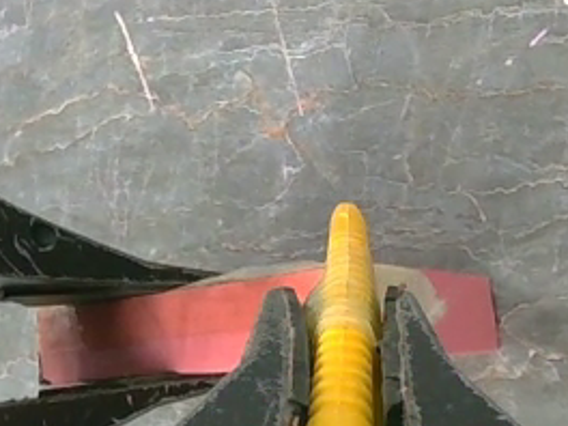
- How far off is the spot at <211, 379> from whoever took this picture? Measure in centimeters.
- about 24.4 cm
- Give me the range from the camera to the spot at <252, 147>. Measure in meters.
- about 0.359 m
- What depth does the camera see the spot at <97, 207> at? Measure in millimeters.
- about 410 mm
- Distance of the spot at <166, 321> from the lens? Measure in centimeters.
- about 24.7 cm
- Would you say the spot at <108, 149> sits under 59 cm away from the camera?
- yes
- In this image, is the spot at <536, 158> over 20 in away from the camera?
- no
